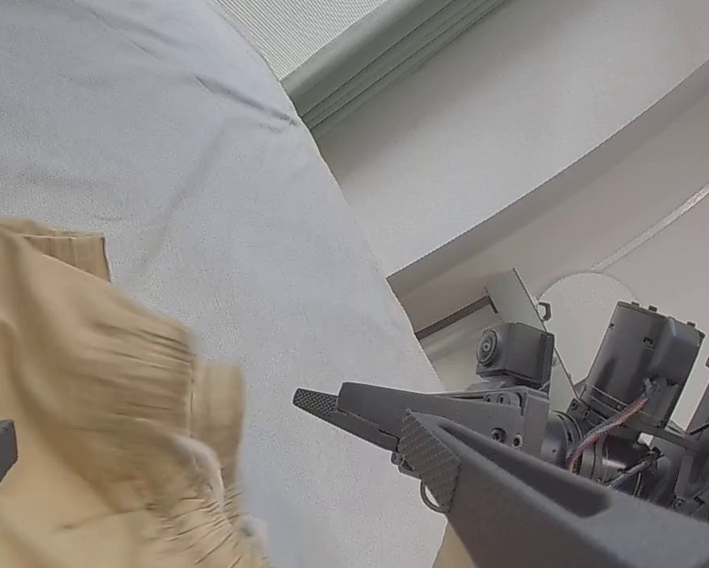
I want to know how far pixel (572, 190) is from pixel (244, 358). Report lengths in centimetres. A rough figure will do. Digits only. 221
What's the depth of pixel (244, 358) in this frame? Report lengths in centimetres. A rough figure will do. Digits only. 34
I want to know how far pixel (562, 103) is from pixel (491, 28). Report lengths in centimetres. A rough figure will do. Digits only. 47
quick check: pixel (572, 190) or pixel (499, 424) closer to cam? pixel (499, 424)
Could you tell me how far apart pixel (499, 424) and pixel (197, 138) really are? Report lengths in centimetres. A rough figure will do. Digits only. 44
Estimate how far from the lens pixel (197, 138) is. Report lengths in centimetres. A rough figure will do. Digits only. 46
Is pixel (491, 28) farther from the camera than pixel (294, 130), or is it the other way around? pixel (491, 28)
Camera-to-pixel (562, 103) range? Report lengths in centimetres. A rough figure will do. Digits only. 171
